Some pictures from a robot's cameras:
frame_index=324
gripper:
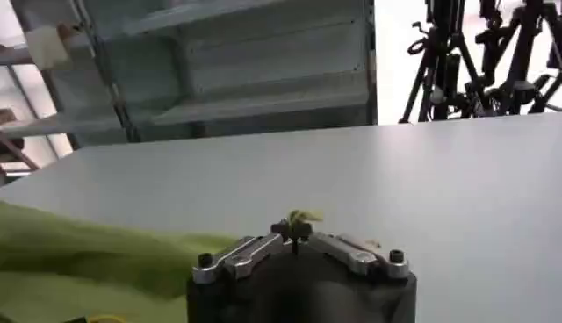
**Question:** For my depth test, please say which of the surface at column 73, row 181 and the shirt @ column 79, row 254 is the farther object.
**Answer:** The surface at column 73, row 181 is further.

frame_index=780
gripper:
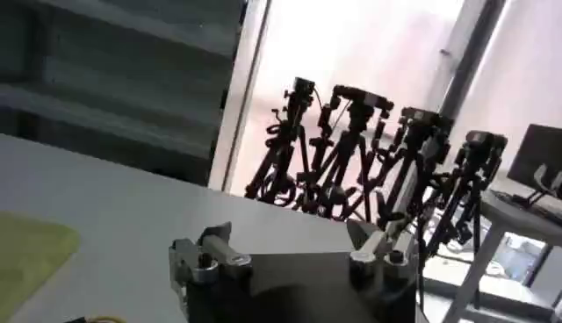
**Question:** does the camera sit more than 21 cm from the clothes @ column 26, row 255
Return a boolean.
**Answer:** true

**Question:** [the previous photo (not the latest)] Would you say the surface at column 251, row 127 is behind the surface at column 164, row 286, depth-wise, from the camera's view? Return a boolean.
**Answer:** true

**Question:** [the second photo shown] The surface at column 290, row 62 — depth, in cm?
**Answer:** About 151.0 cm.

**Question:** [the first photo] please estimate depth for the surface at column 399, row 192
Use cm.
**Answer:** It's roughly 34.8 cm from the lens.

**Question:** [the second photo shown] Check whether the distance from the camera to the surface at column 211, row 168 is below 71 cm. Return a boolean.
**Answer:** false

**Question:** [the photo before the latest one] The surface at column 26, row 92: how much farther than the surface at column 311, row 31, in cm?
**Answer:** 88.3 cm farther.

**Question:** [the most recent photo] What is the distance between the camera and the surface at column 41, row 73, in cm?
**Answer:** Looks like 130.7 cm.

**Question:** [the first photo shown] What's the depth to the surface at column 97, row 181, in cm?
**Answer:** I'd estimate 54.8 cm.

